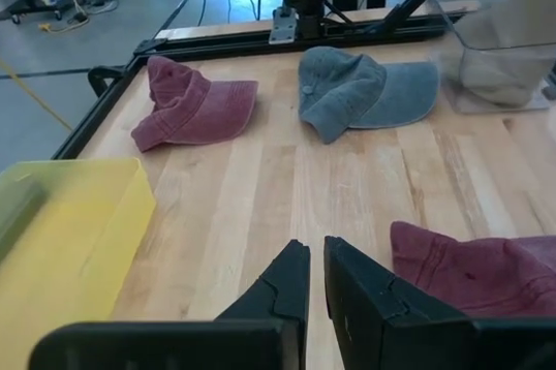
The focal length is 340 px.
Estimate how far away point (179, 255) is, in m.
0.371
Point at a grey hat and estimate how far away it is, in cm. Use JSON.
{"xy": [360, 94], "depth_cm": 46.5}
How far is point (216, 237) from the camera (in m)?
0.382
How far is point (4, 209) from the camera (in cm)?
40.3
